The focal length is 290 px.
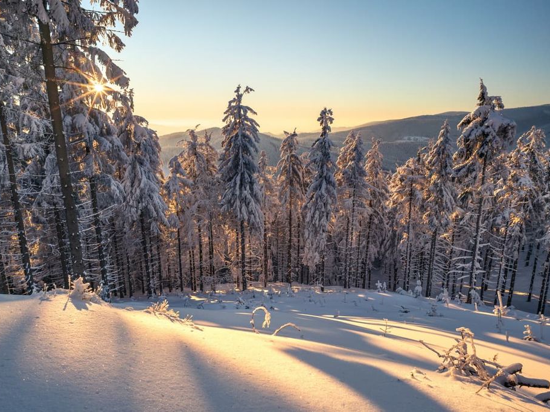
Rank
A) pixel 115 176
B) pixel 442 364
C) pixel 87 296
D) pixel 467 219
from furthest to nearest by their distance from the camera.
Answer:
pixel 467 219, pixel 115 176, pixel 87 296, pixel 442 364

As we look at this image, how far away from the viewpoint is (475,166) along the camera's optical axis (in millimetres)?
20019

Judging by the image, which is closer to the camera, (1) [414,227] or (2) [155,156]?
(2) [155,156]

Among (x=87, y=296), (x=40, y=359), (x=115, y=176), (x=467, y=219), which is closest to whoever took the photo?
(x=40, y=359)

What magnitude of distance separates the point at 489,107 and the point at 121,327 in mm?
22986

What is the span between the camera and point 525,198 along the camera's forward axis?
28.2 m

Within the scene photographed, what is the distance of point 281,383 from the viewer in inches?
124

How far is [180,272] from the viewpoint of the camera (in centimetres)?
2659

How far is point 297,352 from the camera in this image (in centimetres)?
436

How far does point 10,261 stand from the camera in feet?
65.0

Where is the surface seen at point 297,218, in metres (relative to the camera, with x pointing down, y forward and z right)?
(1.31, 31.73, 2.44)

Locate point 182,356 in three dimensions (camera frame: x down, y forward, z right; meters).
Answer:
(1.84, 3.47, -1.14)

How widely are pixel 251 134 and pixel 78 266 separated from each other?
14899 millimetres

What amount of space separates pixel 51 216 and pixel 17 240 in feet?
10.8

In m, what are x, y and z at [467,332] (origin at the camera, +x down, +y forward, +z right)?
(1.64, 3.88, 2.49)

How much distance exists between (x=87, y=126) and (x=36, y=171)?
4512 millimetres

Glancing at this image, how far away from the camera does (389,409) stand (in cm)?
287

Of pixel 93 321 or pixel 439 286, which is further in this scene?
pixel 439 286

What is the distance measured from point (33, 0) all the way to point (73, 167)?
30.6 ft

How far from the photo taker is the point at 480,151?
1923 cm

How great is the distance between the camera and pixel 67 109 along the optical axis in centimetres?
1289

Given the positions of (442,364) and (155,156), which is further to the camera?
(155,156)

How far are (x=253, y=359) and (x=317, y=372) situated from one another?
82cm
